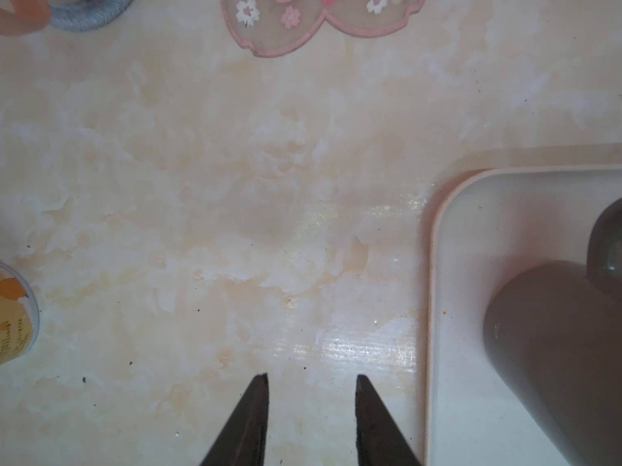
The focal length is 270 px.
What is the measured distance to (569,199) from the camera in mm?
148

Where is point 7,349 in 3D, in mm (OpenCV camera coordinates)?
(-215, 77, 194)

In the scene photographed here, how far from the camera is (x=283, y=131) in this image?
0.551 ft

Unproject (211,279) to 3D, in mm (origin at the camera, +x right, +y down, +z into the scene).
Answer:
(-67, 29, 186)

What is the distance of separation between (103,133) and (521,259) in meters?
0.271

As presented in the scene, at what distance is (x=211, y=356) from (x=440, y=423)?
0.154m

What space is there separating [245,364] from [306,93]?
0.557ft

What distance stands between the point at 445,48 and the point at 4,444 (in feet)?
1.404

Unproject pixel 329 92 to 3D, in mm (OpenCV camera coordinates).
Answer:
(11, -77, 161)

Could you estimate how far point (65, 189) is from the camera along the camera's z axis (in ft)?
0.637

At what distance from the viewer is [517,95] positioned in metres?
0.147

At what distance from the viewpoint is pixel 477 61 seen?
14.8 cm

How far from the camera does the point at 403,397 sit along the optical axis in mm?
176

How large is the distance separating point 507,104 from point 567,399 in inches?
5.21

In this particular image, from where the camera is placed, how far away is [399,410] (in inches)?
6.97

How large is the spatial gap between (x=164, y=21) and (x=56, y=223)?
0.152 m

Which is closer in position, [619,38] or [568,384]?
[568,384]

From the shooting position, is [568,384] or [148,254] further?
[148,254]

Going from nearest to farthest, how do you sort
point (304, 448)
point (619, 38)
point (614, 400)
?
point (614, 400) → point (619, 38) → point (304, 448)

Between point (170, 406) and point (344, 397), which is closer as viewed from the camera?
point (344, 397)

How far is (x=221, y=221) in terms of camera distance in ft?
0.591

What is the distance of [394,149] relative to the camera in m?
0.160

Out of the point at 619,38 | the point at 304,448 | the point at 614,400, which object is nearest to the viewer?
the point at 614,400
